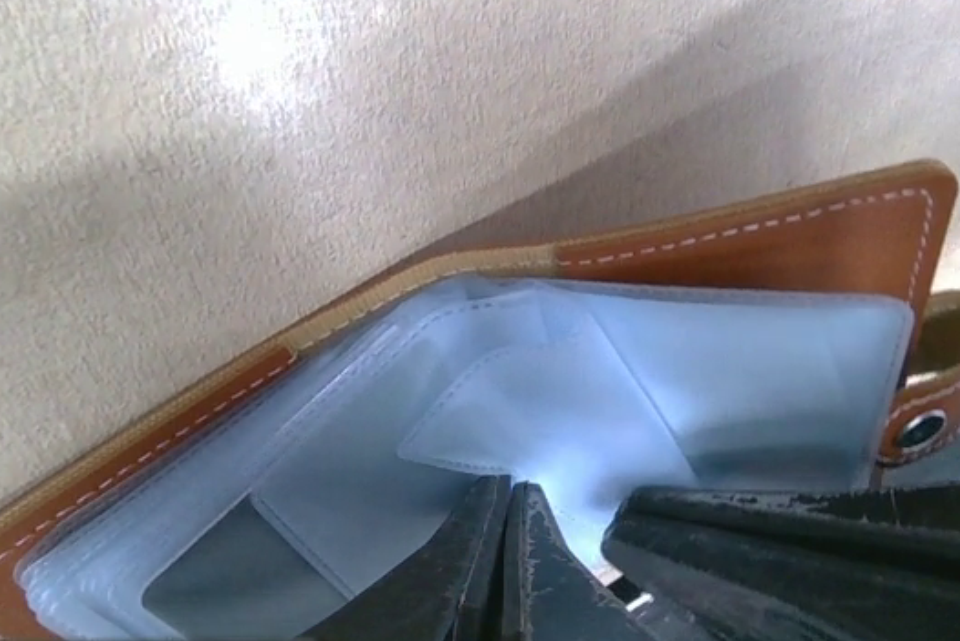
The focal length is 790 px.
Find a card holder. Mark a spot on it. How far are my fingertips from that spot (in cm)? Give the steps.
Where the fingertips would meet: at (508, 496), depth ~ 14.8 cm
Card holder: at (588, 388), depth ~ 13.6 cm
Forward = object depth - fingertip depth = 13.6 - 14.8 = -1.2 cm
Right of the fingertips ~ 1.5 cm
Down from the fingertips ~ -2.1 cm
Distance = sqrt(forward**2 + right**2 + down**2) = sqrt((-1.2)**2 + 1.5**2 + (-2.1)**2) = 2.8 cm
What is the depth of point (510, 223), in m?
0.126
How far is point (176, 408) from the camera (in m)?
0.109
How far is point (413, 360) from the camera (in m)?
0.123
